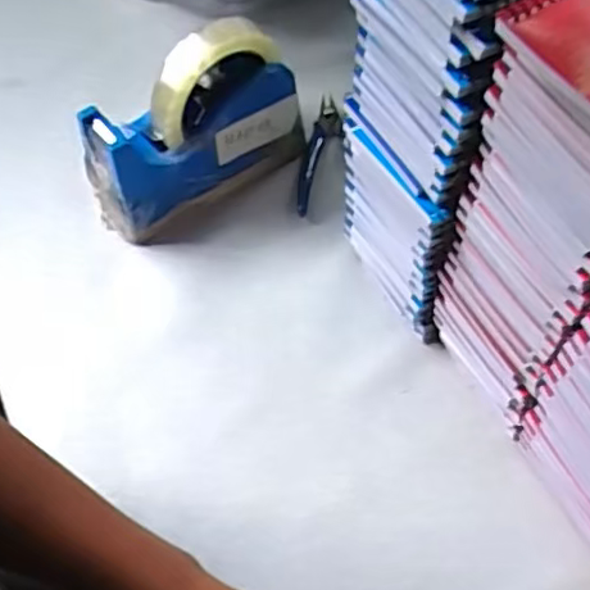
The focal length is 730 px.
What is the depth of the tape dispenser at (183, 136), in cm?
51.7
